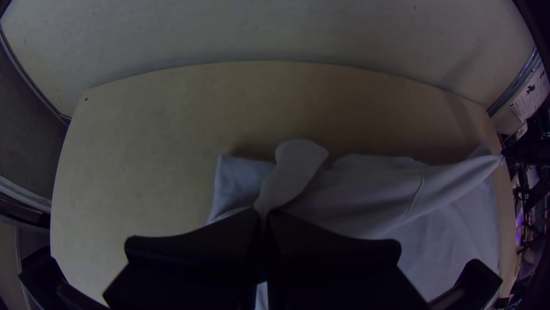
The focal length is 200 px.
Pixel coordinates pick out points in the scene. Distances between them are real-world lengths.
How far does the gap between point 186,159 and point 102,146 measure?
0.14m

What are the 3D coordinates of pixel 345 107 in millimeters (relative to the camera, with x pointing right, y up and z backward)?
(123, 74, -269)

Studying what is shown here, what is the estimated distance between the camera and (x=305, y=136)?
23.7cm

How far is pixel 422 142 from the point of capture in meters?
0.26

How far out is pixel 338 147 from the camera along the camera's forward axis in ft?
0.77

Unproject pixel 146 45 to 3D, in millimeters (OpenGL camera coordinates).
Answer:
(-178, 172, -231)

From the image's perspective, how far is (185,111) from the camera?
23.1 cm

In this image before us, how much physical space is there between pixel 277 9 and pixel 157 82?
0.658 ft

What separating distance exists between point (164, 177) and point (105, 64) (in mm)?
247

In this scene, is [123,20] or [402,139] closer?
[123,20]

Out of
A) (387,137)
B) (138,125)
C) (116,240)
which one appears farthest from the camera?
(387,137)

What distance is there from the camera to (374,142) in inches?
9.66

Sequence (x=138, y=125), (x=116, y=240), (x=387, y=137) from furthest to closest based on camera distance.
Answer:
1. (x=387, y=137)
2. (x=138, y=125)
3. (x=116, y=240)

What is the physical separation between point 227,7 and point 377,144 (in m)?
0.28

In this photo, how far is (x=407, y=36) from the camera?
23.2 centimetres

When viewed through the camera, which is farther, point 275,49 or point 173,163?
point 275,49

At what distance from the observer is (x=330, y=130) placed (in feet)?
0.81

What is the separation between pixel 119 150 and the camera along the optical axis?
205mm

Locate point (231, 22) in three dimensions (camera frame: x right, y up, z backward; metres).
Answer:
(-0.043, 0.189, -0.229)

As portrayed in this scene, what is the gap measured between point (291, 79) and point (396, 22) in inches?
8.61

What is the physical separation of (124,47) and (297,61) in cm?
28.7

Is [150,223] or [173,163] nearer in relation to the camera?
[150,223]

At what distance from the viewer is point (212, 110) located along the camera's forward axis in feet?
0.77
